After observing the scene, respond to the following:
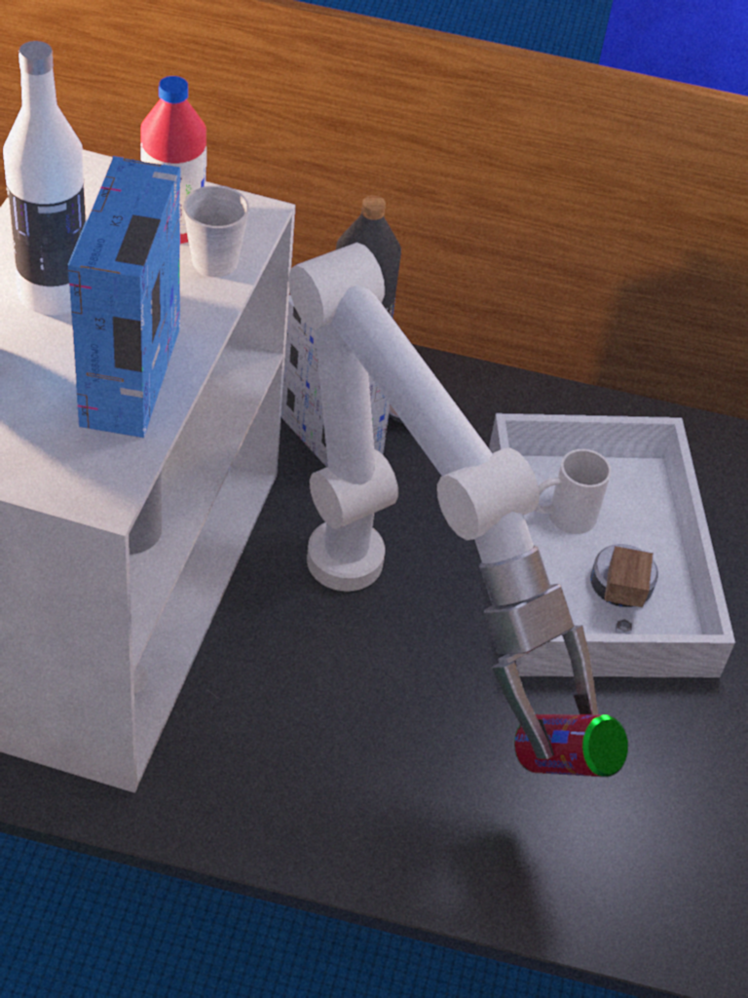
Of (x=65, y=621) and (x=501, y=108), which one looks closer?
(x=65, y=621)

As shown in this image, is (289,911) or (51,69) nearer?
(51,69)

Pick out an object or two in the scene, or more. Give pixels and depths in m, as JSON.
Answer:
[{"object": "block", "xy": [628, 576], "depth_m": 2.091}, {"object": "cup", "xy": [215, 228], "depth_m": 1.742}]

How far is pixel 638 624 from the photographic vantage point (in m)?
2.140

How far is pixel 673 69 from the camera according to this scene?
318.6cm

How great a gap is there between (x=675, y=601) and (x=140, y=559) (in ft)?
2.417

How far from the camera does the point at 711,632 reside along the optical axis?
2.101 metres

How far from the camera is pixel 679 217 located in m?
2.428

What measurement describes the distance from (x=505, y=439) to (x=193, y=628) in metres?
0.499

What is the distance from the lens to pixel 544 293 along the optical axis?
2.593 metres

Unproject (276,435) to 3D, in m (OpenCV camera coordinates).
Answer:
(-0.129, -0.084, 2.182)

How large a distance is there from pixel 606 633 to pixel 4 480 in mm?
865

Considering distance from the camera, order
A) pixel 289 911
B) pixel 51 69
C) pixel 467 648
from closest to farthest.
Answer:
pixel 51 69, pixel 467 648, pixel 289 911

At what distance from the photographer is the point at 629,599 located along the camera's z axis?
2106mm

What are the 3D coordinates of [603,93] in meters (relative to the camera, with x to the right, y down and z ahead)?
(0.319, -0.564, 2.303)

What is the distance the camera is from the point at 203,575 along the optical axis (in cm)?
212.2

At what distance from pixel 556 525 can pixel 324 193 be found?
677 millimetres

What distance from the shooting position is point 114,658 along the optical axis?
1.722 meters
